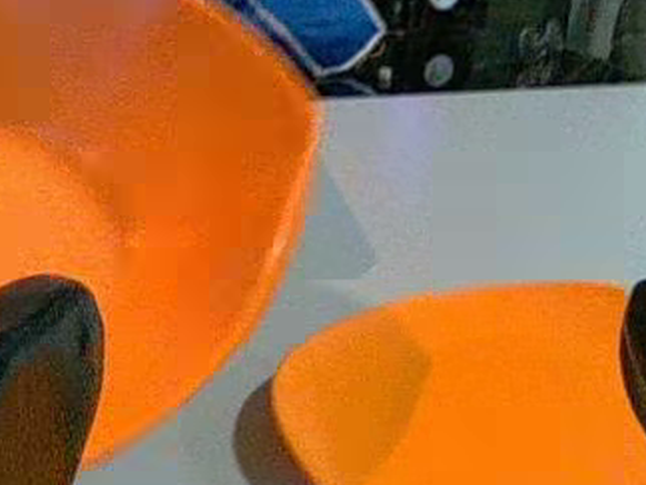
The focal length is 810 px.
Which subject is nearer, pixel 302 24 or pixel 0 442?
pixel 0 442

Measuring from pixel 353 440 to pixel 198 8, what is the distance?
0.582 feet

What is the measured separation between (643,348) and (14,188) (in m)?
0.235

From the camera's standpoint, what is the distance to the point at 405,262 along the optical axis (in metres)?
0.494

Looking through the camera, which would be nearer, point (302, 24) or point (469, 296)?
point (469, 296)

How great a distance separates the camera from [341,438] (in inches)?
12.98

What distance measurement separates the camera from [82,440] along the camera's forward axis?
98 mm

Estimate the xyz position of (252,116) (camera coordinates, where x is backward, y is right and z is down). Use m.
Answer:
(-0.276, -0.024, -0.043)

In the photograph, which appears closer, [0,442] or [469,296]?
[0,442]

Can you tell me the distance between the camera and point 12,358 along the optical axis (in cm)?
7.4

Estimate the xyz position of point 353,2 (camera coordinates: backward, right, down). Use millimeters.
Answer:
(-944, 36, -278)

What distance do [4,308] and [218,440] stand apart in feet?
0.860

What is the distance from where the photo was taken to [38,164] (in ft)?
0.941

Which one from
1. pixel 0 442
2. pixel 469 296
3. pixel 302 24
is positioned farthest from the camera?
pixel 302 24

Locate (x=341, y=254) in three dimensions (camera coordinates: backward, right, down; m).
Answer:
(-0.502, 0.011, 0.008)

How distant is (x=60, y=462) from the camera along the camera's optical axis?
8.7 cm

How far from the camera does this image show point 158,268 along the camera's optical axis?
26.9 cm

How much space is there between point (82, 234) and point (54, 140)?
3.9 cm

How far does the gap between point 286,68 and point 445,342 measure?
0.574 feet

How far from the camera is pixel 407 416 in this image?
34.7 cm

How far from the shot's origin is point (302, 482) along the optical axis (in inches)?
12.36

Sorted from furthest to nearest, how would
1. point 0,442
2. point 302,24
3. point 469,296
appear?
point 302,24 > point 469,296 > point 0,442

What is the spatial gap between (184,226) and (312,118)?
0.186 ft
